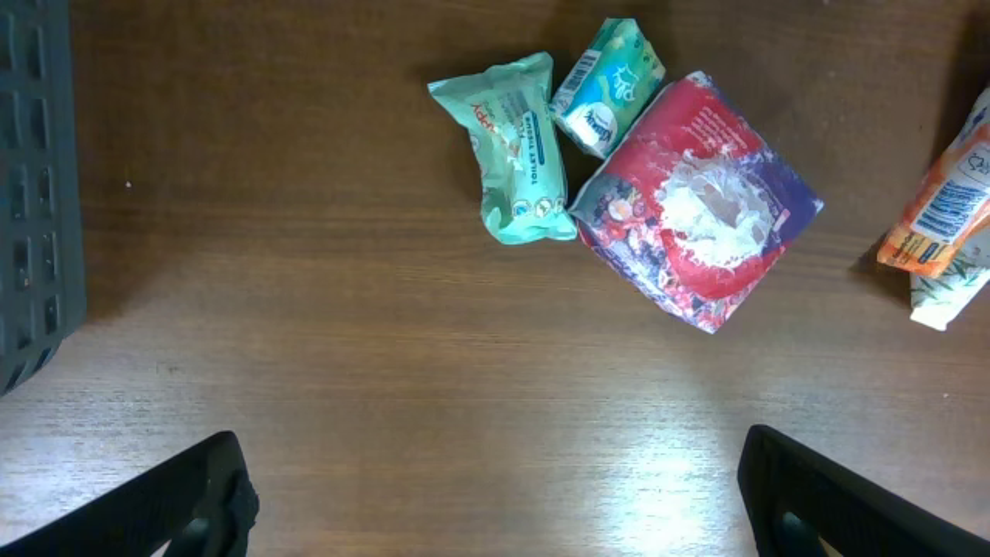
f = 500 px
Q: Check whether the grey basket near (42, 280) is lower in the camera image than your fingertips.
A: no
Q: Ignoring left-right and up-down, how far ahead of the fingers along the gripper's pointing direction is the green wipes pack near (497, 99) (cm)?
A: 25.8cm
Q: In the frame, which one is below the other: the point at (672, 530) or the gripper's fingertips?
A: the point at (672, 530)
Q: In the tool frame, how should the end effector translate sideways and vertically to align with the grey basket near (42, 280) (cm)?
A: 25.8cm to the left; 5.3cm down
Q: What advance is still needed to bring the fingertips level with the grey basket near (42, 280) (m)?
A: 0.183m
